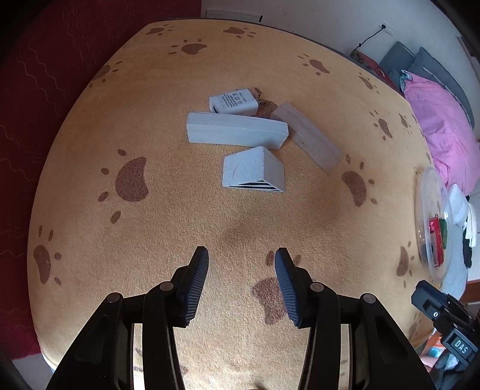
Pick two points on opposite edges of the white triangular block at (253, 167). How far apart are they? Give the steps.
Actual span ≈ 5.7 cm
Opposite edges: (223, 165), (284, 170)
Span in pixels = √((284 - 223)² + (170 - 165)²) = 61 px
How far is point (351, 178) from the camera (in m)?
0.193
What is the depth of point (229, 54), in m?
0.215
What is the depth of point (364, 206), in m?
0.187
